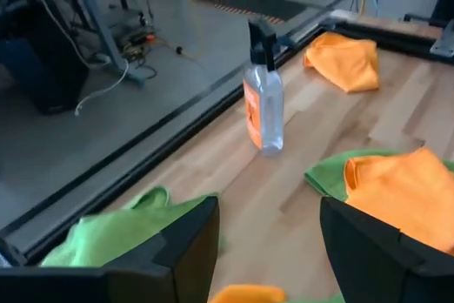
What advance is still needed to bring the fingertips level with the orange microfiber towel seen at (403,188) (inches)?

About 9.4 inches, forward only.

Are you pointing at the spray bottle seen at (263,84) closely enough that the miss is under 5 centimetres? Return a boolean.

True

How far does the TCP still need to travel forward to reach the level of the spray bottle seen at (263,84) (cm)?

32.9 centimetres from the fingertips.

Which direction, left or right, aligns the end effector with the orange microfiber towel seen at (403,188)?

From what I can see, right.

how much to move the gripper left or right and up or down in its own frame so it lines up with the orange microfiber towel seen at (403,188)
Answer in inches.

You'd move 7.8 inches to the right and 4.2 inches down.

